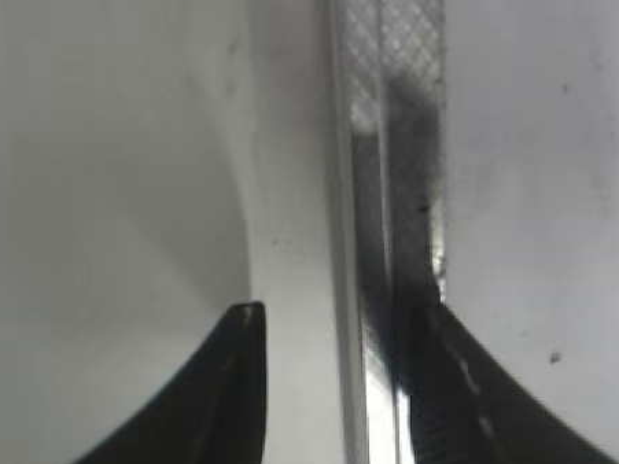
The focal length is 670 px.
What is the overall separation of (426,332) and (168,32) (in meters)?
0.065

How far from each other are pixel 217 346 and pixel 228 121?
40mm

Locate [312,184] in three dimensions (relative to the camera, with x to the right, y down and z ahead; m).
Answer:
(0.001, -0.009, 0.124)

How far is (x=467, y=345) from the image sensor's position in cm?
10.1

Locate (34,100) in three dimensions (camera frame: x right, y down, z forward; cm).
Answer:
(-4.7, -2.2, 11.5)

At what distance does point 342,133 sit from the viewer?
0.121 meters

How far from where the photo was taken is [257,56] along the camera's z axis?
4.53 inches

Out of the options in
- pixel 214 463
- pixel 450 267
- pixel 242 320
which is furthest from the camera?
pixel 450 267

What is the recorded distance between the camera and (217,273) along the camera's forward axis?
5.08 inches

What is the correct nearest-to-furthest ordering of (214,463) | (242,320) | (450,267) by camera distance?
(214,463) < (242,320) < (450,267)

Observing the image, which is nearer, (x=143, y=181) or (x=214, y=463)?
(x=214, y=463)

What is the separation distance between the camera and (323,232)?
0.128 metres

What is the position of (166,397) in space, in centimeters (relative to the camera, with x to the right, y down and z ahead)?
(-1.8, 2.1, 8.9)

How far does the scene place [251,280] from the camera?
0.427ft

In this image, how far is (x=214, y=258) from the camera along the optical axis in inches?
5.03

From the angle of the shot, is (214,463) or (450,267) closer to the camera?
(214,463)

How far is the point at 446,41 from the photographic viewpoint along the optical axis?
0.377 ft

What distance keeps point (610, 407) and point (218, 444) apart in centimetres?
9.8

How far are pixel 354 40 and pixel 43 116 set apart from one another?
0.055 meters

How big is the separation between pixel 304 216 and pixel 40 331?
5.4 cm

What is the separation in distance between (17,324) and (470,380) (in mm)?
85

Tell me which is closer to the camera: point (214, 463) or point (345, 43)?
point (214, 463)

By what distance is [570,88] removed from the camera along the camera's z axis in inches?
4.72
